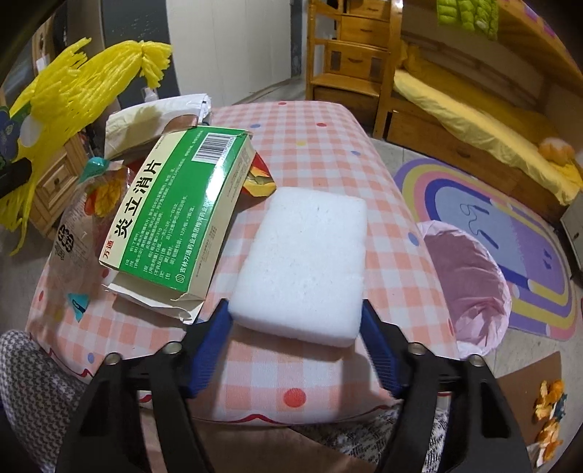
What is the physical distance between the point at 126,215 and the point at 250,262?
0.101m

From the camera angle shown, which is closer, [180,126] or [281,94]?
[180,126]

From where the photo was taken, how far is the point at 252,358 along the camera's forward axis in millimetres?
117

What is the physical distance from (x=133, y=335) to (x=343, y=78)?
5.269 ft

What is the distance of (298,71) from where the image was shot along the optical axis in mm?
2001

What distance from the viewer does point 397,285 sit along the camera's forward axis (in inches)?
5.68

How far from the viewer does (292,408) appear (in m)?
0.100

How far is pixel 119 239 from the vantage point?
12.1 cm

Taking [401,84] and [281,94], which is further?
[281,94]

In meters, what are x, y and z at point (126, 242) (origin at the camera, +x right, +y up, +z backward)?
(-0.113, 0.003, -0.121)

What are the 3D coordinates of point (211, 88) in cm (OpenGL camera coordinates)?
(-54.2, 103.7, -111.7)

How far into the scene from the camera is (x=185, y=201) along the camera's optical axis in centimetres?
13.5

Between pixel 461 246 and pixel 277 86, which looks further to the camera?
pixel 277 86

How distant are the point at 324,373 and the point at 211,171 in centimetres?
14.8

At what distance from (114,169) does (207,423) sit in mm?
235

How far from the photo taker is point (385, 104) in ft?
3.155

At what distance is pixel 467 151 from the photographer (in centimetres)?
89.7
